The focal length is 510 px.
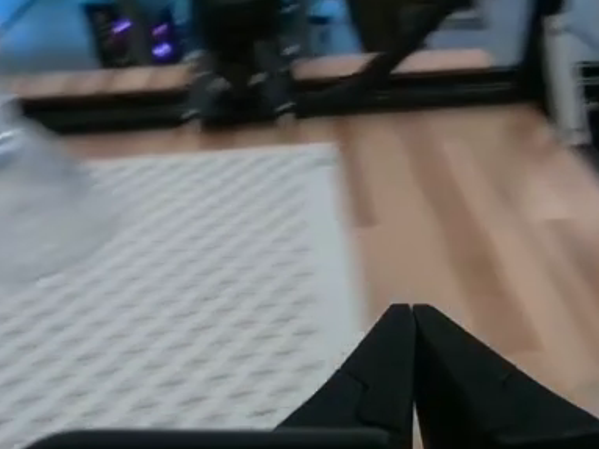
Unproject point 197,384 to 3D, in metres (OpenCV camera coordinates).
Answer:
(-0.037, 0.059, 0.192)

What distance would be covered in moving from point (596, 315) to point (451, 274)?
11.9 cm

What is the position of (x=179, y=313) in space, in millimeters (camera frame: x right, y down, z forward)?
(-50, 38, 222)

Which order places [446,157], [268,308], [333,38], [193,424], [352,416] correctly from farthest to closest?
[333,38] → [446,157] → [268,308] → [193,424] → [352,416]

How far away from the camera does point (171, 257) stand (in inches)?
9.89

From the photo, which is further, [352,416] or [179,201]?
[179,201]

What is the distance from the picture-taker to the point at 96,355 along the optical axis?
20.8cm

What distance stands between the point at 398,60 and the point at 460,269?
0.305 meters

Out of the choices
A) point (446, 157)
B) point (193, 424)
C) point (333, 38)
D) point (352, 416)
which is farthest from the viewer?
point (333, 38)

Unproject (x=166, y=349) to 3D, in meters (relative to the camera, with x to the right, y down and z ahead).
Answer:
(-0.052, 0.050, 0.207)

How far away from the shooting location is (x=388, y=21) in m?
2.398

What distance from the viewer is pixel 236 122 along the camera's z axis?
2.099ft

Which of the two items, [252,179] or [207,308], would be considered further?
[252,179]

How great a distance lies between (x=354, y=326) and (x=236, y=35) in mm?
457

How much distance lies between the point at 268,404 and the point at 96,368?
71 mm

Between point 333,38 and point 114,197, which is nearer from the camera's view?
point 114,197

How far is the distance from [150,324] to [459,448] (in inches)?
6.81

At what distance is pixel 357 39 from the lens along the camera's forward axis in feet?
8.248

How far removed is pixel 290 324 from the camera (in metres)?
0.211

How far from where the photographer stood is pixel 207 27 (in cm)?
55.6

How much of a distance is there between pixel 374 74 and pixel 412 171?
0.152m

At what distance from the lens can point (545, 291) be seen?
392 mm

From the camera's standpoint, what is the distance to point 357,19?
244.4 centimetres
